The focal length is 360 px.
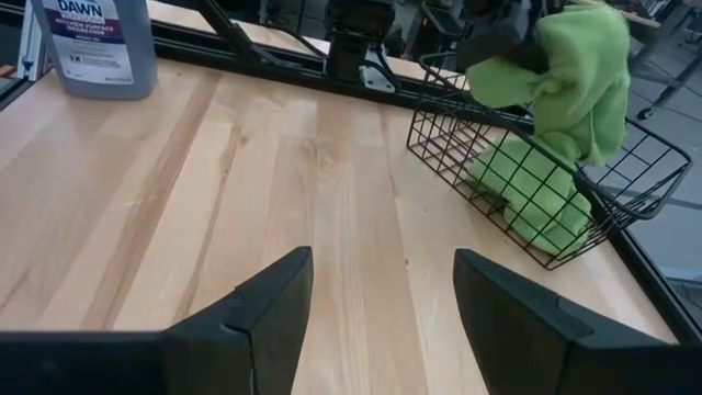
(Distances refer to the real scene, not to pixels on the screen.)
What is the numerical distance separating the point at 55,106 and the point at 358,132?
342 mm

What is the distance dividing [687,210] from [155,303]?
299.9cm

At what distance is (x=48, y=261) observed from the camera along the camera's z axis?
0.870 feet

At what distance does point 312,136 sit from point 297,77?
121 millimetres

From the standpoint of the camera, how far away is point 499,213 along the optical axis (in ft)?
1.445

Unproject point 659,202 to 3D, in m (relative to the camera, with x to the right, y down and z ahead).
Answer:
(0.287, 0.003, 0.330)

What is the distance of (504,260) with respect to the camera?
0.388m

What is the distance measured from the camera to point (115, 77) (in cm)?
38.5

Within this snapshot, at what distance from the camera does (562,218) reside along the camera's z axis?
38.8 centimetres

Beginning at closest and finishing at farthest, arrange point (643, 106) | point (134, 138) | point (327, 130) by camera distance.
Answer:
point (134, 138) < point (327, 130) < point (643, 106)

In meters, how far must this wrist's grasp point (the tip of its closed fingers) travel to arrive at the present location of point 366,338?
0.202

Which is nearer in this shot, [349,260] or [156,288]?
[156,288]

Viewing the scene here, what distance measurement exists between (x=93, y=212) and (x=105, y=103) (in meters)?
0.163

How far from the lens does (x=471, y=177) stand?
0.449m

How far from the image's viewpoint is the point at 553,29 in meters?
0.313

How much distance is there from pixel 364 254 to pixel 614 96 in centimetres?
29.6

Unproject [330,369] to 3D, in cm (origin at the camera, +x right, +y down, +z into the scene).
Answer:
(-1.7, 12.7, 26.5)

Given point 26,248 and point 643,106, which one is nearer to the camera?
point 26,248

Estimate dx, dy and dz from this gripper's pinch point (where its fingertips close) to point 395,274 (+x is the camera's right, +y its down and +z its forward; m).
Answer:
(0.030, 0.054, 0.230)

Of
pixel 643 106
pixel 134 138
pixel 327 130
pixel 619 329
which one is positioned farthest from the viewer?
pixel 643 106

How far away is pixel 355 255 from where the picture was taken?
1.123ft

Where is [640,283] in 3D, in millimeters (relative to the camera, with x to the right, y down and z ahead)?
(340, 100, 418)

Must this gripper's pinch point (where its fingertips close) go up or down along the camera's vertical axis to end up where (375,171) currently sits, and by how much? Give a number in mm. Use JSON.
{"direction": "up", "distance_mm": 52}

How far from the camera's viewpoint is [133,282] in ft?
0.889

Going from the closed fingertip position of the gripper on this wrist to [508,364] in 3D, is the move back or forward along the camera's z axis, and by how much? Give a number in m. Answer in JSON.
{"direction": "back", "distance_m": 0.033}

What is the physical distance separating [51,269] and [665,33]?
11.977 ft

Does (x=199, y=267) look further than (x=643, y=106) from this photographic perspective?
No
